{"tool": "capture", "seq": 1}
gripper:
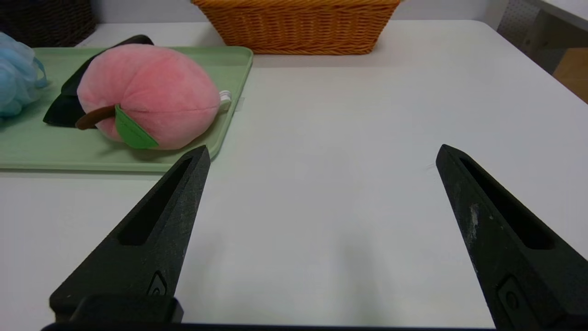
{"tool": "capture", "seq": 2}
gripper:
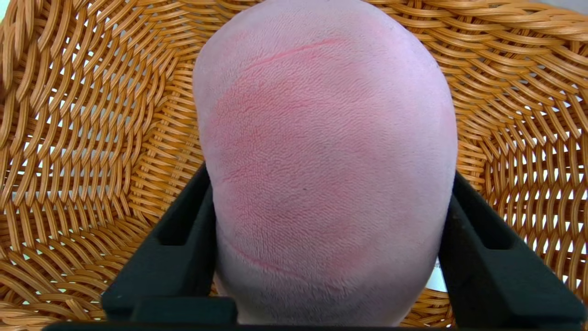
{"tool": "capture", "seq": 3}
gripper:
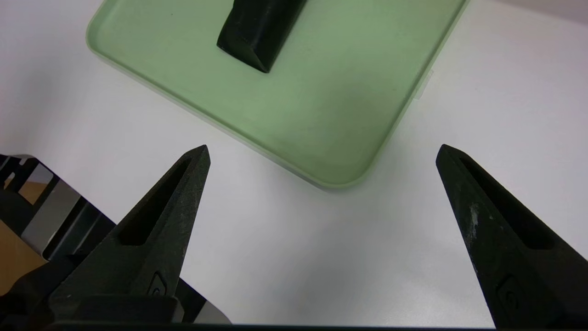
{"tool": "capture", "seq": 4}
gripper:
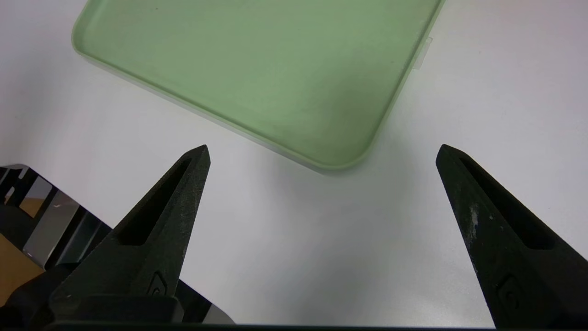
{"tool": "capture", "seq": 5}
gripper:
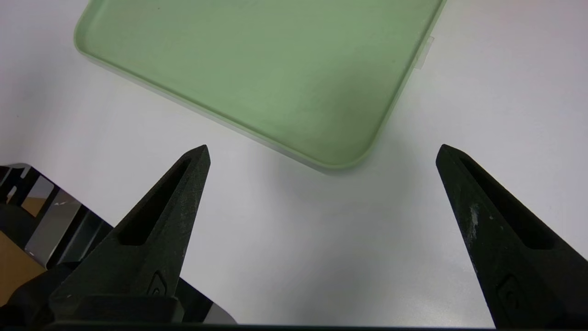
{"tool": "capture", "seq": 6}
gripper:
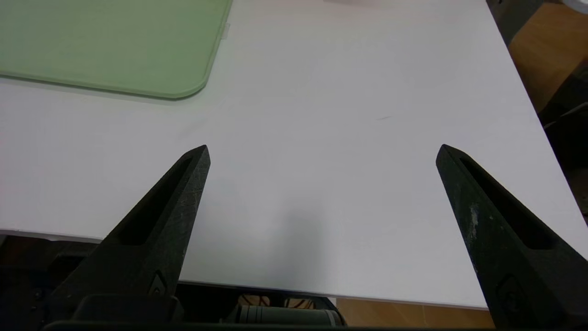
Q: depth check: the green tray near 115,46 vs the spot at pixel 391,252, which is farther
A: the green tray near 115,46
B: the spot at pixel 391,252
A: A
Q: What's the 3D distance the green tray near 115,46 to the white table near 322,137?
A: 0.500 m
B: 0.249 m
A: B
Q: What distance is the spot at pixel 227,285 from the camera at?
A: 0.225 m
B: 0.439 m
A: A
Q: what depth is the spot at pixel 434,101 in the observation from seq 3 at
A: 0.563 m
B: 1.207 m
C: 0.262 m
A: C
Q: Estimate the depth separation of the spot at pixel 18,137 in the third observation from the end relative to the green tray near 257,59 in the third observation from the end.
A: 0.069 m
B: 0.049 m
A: A
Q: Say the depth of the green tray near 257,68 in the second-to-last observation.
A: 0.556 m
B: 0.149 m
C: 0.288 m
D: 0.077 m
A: C
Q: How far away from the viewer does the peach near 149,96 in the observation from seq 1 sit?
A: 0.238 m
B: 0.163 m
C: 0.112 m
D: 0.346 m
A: A
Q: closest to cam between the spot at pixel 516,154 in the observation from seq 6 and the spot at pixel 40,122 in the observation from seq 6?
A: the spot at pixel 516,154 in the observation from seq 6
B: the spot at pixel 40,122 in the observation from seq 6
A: B
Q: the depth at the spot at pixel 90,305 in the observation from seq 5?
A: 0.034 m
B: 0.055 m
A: B
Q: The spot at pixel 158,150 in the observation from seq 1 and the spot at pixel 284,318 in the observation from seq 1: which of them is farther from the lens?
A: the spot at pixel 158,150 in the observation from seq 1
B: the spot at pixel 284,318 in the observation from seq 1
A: A
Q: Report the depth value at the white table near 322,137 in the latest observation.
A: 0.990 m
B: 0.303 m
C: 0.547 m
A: B
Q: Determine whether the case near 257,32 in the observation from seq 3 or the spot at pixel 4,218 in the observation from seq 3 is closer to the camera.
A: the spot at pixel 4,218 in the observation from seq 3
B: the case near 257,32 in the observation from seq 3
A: B
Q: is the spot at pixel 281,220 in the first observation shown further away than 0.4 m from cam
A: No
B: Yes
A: A
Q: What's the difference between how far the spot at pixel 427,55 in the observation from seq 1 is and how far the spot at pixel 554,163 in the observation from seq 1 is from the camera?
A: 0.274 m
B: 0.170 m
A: B
